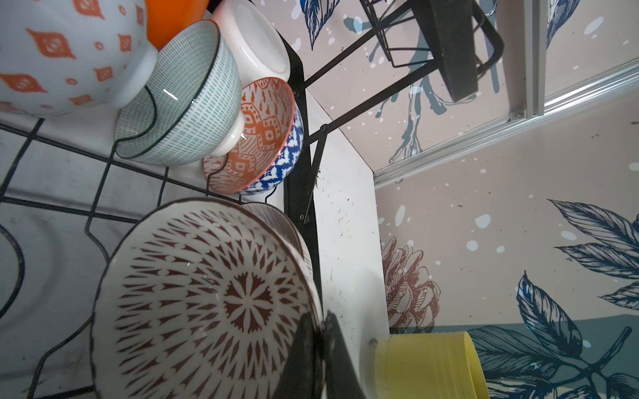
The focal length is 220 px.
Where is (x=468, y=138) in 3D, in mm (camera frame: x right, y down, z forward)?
(418, -150, 624)

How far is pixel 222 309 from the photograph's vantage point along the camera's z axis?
0.14 meters

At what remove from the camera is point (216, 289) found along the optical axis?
0.459ft

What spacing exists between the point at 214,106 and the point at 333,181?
35.3 centimetres

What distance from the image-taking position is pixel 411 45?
0.48m

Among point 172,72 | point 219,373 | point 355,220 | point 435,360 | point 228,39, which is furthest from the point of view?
point 355,220

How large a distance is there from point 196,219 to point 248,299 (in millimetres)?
57

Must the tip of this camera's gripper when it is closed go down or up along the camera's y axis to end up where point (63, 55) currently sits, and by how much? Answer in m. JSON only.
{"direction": "up", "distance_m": 0.109}

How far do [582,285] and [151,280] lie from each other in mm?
617

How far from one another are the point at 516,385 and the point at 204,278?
546mm

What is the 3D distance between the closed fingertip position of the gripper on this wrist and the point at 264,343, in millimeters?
56

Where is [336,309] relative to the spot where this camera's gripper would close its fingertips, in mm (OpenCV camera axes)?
(30, 118, 263)

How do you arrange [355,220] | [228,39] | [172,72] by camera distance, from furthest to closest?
[355,220]
[228,39]
[172,72]

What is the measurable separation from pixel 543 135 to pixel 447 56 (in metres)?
0.59

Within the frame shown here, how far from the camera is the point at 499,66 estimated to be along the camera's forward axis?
499 mm

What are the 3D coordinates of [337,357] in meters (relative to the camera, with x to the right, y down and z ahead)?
(0.006, 0.046, 0.068)

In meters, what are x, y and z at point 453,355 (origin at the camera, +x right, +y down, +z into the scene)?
(0.182, 0.200, 0.301)

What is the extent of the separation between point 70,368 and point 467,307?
59.0cm

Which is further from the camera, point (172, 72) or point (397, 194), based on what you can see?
point (397, 194)

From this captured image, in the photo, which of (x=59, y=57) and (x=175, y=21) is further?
(x=175, y=21)

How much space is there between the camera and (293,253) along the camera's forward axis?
9.1 cm

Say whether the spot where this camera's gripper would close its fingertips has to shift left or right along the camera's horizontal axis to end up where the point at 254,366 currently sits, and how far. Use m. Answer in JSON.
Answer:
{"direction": "left", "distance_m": 0.035}

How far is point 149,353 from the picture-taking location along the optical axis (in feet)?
0.39

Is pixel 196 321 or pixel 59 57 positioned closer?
pixel 59 57

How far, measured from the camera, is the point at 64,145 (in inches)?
6.10

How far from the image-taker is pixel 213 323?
13.7 centimetres

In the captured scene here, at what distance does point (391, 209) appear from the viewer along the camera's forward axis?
27.66 inches
